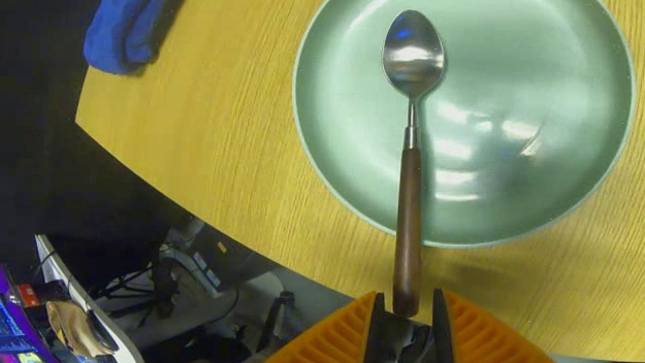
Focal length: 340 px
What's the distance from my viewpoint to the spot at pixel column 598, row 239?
The spot at pixel column 598, row 239 sits about 15.2 cm away.
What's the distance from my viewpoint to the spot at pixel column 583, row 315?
The spot at pixel column 583, row 315 sits about 15.4 cm away.
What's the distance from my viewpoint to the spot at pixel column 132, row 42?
The spot at pixel column 132, row 42 sits about 30.4 cm away.
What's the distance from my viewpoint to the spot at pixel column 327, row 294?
The spot at pixel column 327, row 294 sits about 116.4 cm away.
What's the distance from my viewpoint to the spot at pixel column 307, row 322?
The spot at pixel column 307, row 322 sits about 122.3 cm away.
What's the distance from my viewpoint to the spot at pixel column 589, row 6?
The spot at pixel column 589, row 6 sits about 12.5 cm away.
